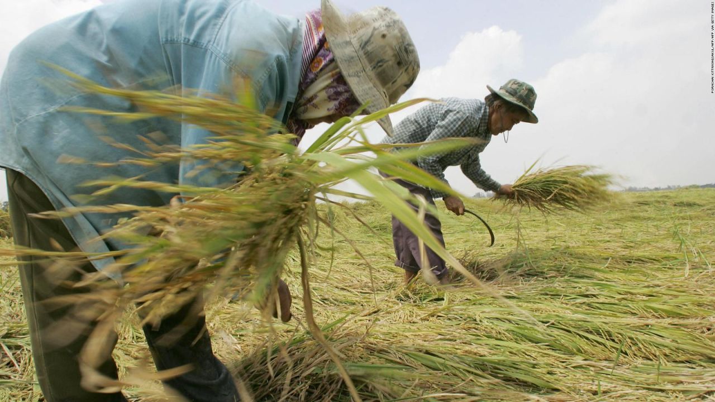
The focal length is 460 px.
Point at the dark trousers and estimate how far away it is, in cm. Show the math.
Pixel: (411, 239)
Edges: (408, 182), (419, 270)
Span in the image = sqrt((419 - 408)^2 + (270 - 182)^2) = 89 px
Physical span ≈ 45.5 cm
Depth = focal length * physical span / span in the image = 460 * 45.5 / 89 = 235.2 cm
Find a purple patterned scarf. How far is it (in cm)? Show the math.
Pixel: (319, 81)
Edges: (299, 139), (318, 9)
Span in the image = sqrt((318 - 299)^2 + (139 - 9)^2) = 131 px
Physical span ≈ 33.2 cm
Depth = focal length * physical span / span in the image = 460 * 33.2 / 131 = 116.6 cm
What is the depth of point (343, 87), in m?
1.161
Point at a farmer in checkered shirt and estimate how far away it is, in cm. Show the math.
Pixel: (466, 157)
Edges: (396, 264), (510, 79)
Span in the image = sqrt((510 - 396)^2 + (264 - 79)^2) = 217 px
Physical span ≈ 108.6 cm
Depth = focal length * physical span / span in the image = 460 * 108.6 / 217 = 230.2 cm
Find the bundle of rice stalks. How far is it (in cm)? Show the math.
Pixel: (562, 188)
Edges: (506, 200), (613, 182)
Span in the image = sqrt((613 - 506)^2 + (200 - 182)^2) = 109 px
Physical span ≈ 61.9 cm
Depth = focal length * physical span / span in the image = 460 * 61.9 / 109 = 261.2 cm
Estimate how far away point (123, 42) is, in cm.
105.5
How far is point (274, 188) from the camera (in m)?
0.816
